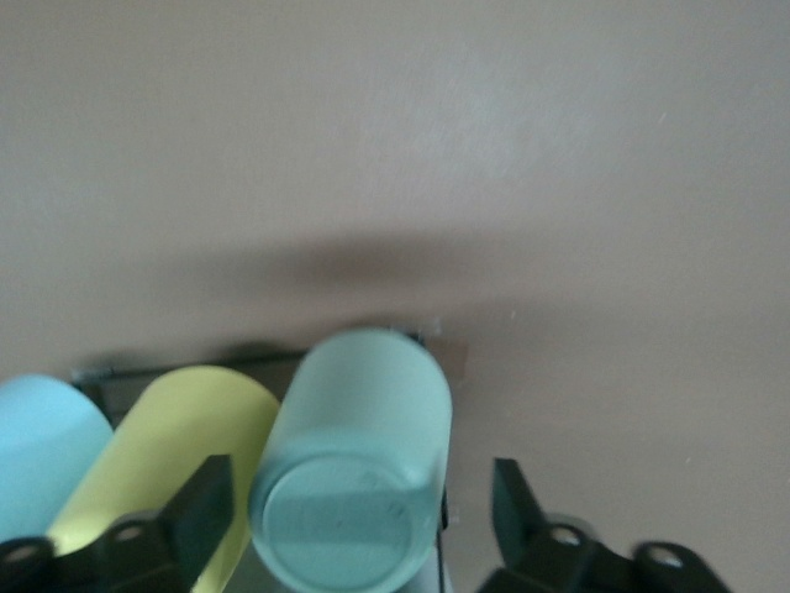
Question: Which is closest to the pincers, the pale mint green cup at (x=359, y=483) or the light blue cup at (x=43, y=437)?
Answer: Closest is the pale mint green cup.

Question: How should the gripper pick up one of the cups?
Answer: Close the fingers gently around its sides and lift it clear of its neighbours without squeezing too hard.

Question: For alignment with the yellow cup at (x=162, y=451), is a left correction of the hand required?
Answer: Yes.

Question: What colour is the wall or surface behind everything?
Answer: It is a plain beige-grey colour.

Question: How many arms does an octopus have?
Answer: Eight

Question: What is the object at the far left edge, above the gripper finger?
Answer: A light blue cup

